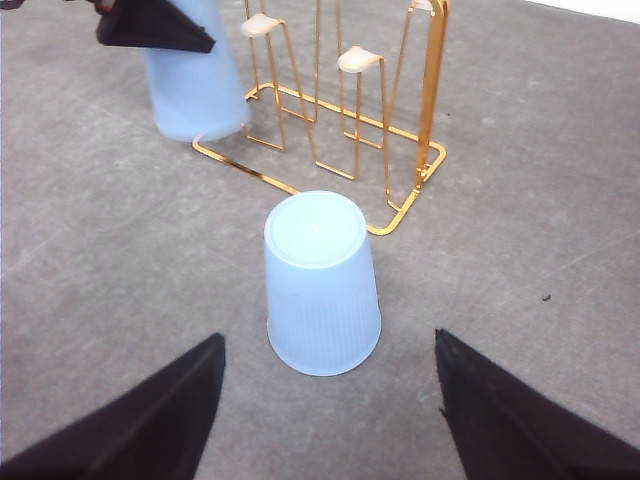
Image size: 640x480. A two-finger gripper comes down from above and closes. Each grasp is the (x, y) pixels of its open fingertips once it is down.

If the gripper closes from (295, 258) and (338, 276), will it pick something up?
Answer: No

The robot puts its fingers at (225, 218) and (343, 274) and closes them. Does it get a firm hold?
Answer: No

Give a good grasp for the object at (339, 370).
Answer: [[250, 280], [388, 266]]

